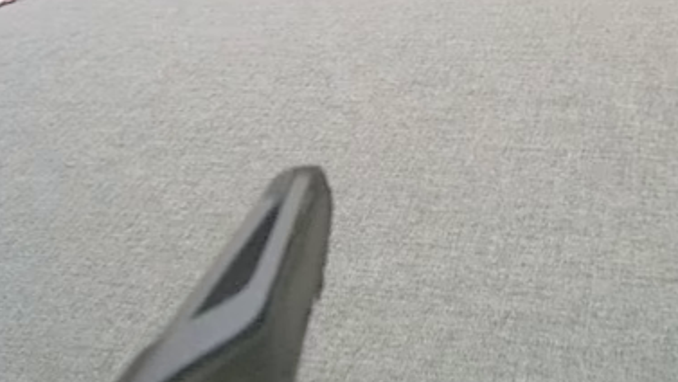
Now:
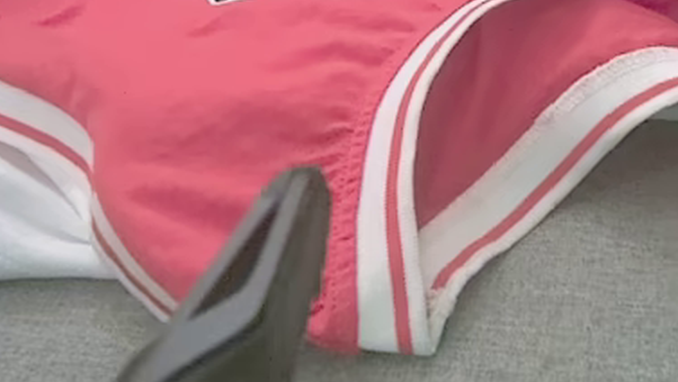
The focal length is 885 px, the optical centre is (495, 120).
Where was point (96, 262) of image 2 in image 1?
hidden
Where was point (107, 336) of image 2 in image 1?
out of view
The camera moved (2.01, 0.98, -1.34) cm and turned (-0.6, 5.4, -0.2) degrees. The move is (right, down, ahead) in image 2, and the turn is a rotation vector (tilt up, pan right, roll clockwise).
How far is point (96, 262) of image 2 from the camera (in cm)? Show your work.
Match in image 1: hidden, so can't triangulate
Depth ~ 24.2 cm
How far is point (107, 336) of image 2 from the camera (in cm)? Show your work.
Match in image 1: out of view, so can't triangulate
Depth ~ 22.7 cm
